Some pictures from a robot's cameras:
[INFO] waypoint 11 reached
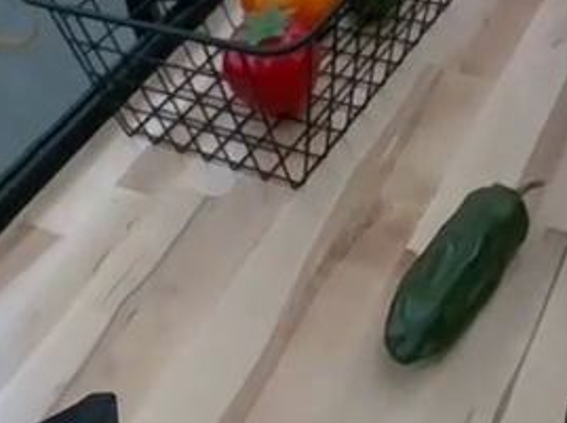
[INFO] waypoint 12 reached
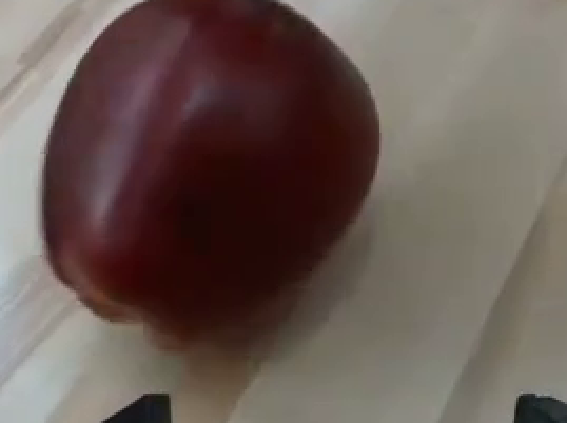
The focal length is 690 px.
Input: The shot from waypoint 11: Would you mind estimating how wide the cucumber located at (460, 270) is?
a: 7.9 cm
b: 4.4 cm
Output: b
